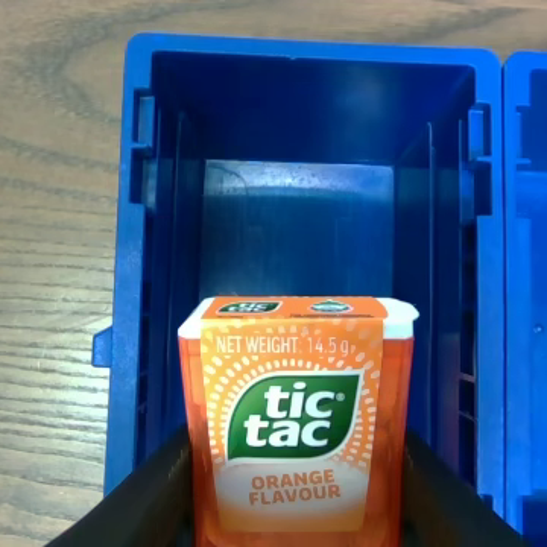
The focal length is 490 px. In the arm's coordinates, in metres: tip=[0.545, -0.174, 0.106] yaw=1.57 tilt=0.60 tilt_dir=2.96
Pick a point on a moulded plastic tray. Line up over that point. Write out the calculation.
Moulded plastic tray: pixel (313, 60)
Where the gripper would land: (288, 456)
Error right in the picture ~ 0.006 m
Error up in the picture ~ 0.095 m
Picture right, in the arm's axes = (cos(yaw), sin(yaw)) = (cos(1.57), sin(1.57)) = (0.001, 1.000)
Picture up, in the arm's axes = (-sin(yaw), cos(yaw)) = (-1.000, 0.001)
Move = error right * picture right + error up * picture up = 0.006 * (0.001, 1.000) + 0.095 * (-1.000, 0.001) = (-0.095, 0.006) m
Target = tip + move = (0.545, -0.174) + (-0.095, 0.006) = (0.450, -0.168) m
Length of the move = sqrt((-0.095)**2 + 0.006**2) = 0.095 m
Lined up before moving (within 0.02 m)? 0.095 >= 0.02, so no
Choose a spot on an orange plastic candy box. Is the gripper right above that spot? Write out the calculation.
Orange plastic candy box: pixel (298, 411)
Where the gripper would land: (288, 456)
Error right in the picture ~ 0.000 m
Error up in the picture ~ 0.012 m
Picture right, in the arm's axes = (cos(yaw), sin(yaw)) = (cos(1.57), sin(1.57)) = (0.001, 1.000)
Picture up, in the arm's axes = (-sin(yaw), cos(yaw)) = (-1.000, 0.001)
Move = error right * picture right + error up * picture up = 0.000 * (0.001, 1.000) + 0.012 * (-1.000, 0.001) = (-0.012, 0.000) m
Target = tip + move = (0.545, -0.174) + (-0.012, 0.000) = (0.533, -0.174) m
Length of the move = sqrt((-0.012)**2 + 0.000**2) = 0.012 m
Lined up (within 0.02 m)? 0.012 < 0.02, so yes
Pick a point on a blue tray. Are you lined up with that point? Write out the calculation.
Blue tray: pixel (149, 228)
Where the gripper would land: (288, 456)
Error right in the picture ~ -0.035 m
Error up in the picture ~ 0.050 m
Picture right, in the arm's axes = (cos(yaw), sin(yaw)) = (cos(1.57), sin(1.57)) = (0.001, 1.000)
Picture up, in the arm's axes = (-sin(yaw), cos(yaw)) = (-1.000, 0.001)
Move = error right * picture right + error up * picture up = -0.035 * (0.001, 1.000) + 0.050 * (-1.000, 0.001) = (-0.050, -0.035) m
Target = tip + move = (0.545, -0.174) + (-0.050, -0.035) = (0.495, -0.209) m
Length of the move = sqrt((-0.050)**2 + (-0.035)**2) = 0.061 m
Lined up (within 0.02 m)? 0.061 >= 0.02, so no
